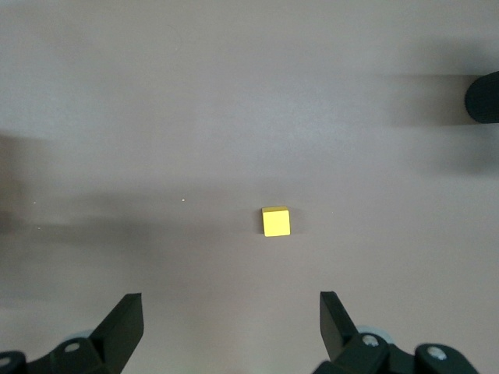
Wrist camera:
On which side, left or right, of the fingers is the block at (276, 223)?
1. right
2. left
1
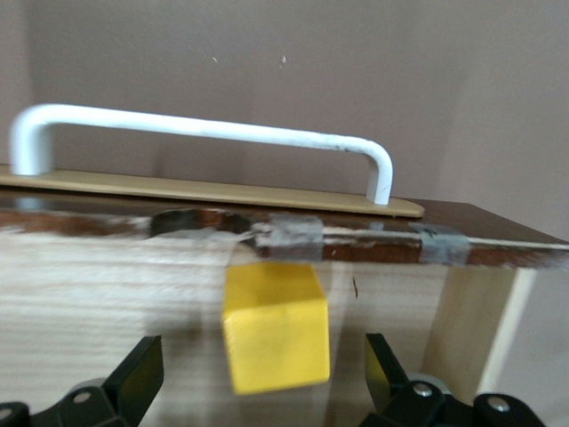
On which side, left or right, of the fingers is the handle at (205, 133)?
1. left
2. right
1
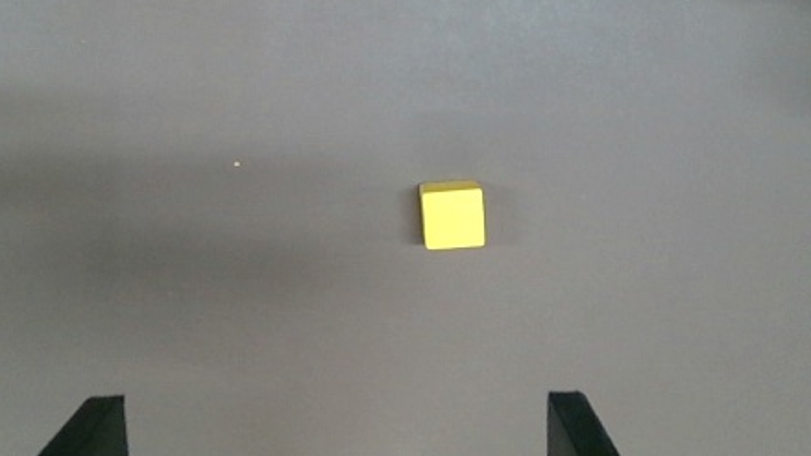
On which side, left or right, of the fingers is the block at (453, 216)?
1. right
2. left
1
